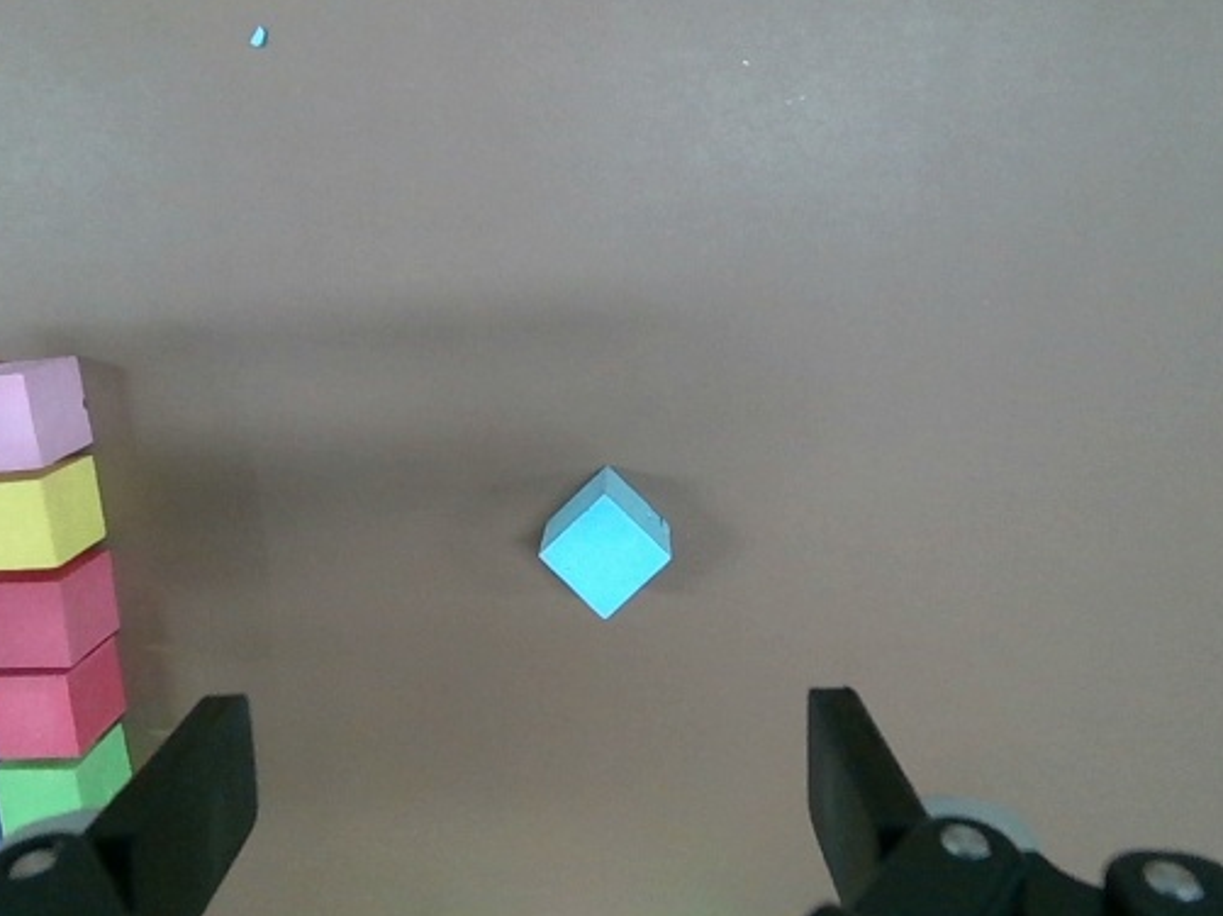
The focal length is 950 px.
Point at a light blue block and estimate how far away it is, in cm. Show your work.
Location: (607, 539)
Edge pixels: (567, 584), (648, 503)
Span in the image = sqrt((648 - 567)**2 + (584 - 503)**2) = 115 px
Actual span ~ 7.3 cm
Depth = focal length * actual span / span in the image = 950 * 7.3 / 115 = 60.3 cm
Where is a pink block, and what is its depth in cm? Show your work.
Location: (45, 710)
Edge pixels: (49, 671), (74, 755)
Span in the image = sqrt((74 - 49)**2 + (755 - 671)**2) = 88 px
Actual span ~ 6.0 cm
Depth = focal length * actual span / span in the image = 950 * 6.0 / 88 = 64.8 cm
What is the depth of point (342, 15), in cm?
58.9
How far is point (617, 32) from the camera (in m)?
0.58
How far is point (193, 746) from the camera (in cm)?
13.8
